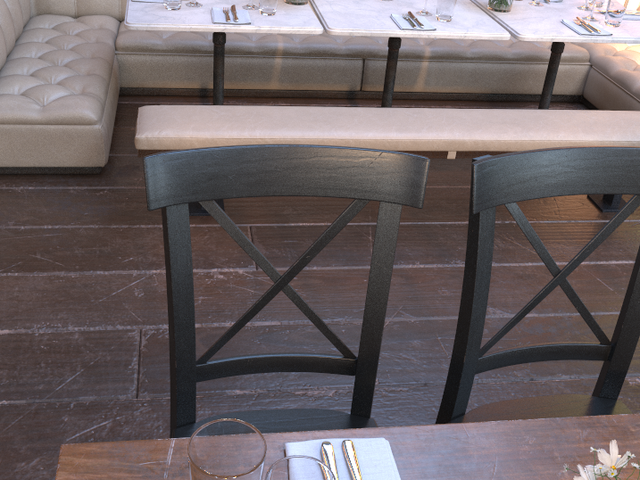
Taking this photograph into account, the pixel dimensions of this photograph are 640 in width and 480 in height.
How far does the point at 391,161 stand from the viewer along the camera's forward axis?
1.35 metres

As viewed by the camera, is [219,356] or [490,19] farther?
[490,19]

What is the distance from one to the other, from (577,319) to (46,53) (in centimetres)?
269

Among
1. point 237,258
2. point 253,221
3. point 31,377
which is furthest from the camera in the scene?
point 253,221

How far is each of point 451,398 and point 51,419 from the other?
115 centimetres

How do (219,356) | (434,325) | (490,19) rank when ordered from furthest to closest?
1. (490,19)
2. (434,325)
3. (219,356)

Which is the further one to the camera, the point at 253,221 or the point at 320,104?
the point at 320,104

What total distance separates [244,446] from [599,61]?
4.05m

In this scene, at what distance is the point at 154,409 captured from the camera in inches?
86.9

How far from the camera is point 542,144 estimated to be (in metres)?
3.14

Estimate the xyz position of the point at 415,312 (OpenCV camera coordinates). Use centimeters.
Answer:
(33, 25, 271)

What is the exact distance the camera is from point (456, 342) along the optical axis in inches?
60.6

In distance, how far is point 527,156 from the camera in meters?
1.39

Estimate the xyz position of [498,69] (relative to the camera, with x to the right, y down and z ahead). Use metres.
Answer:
(1.00, -0.96, 4.43)

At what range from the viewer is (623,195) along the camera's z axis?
362cm

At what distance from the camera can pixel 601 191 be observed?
1.47 m

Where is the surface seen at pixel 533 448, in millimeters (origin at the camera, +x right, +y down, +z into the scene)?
(315, 308, 1179)

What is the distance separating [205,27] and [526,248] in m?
1.54

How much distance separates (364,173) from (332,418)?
0.53 meters

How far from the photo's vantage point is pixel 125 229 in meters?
3.02

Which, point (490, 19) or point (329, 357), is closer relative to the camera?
point (329, 357)

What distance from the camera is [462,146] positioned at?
309 cm

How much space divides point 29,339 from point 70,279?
1.10ft
